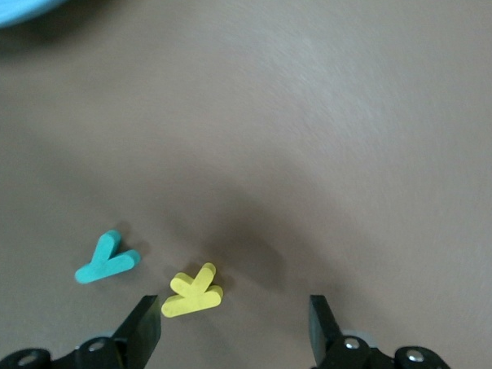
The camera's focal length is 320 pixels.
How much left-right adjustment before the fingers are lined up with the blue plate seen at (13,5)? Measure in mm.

Left by 90 mm

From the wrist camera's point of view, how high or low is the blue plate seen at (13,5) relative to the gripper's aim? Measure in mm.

Up by 141 mm

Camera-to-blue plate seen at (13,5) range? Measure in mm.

About 131 mm

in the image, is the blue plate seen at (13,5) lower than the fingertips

No

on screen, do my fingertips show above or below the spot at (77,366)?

Above

